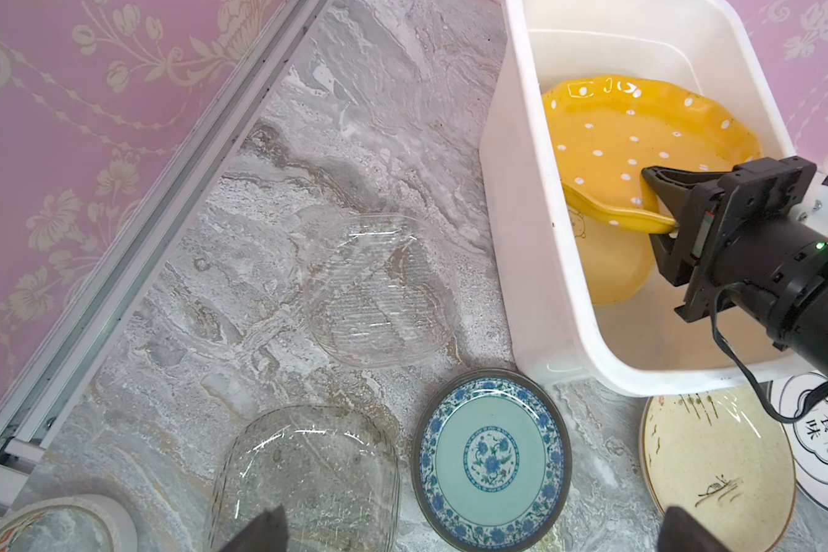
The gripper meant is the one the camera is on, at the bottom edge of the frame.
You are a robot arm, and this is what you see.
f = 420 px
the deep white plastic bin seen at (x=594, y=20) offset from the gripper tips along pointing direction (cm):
38.0
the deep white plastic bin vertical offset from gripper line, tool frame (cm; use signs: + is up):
+12.5
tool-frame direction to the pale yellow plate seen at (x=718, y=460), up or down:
down
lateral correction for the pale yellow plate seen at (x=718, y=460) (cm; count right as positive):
+26.5
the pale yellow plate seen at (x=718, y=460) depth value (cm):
44.1
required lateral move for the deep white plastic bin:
right
